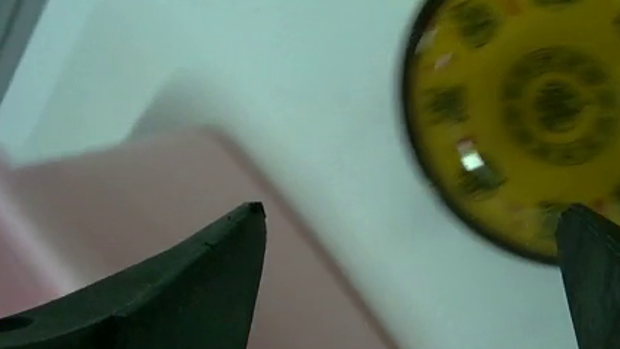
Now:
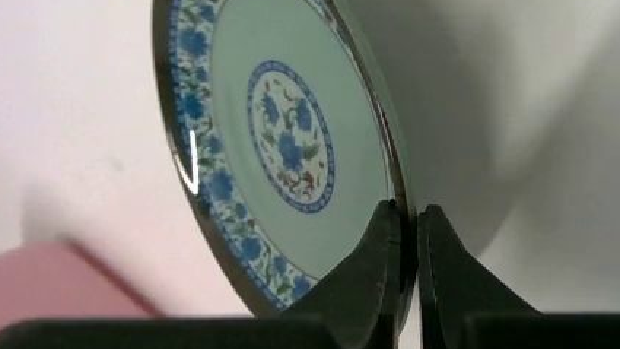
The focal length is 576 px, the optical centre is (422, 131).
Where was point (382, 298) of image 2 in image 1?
on the gripper
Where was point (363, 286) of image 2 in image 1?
on the gripper
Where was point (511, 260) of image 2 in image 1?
out of view
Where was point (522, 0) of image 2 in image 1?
out of view
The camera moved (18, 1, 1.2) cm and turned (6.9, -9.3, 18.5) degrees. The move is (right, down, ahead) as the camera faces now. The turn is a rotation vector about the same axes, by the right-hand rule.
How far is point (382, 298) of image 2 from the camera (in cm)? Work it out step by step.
In image 1: it moves with the camera, so can't triangulate
Estimated depth ≈ 8.6 cm
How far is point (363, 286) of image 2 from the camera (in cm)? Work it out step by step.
In image 1: it moves with the camera, so can't triangulate
Estimated depth ≈ 9.0 cm
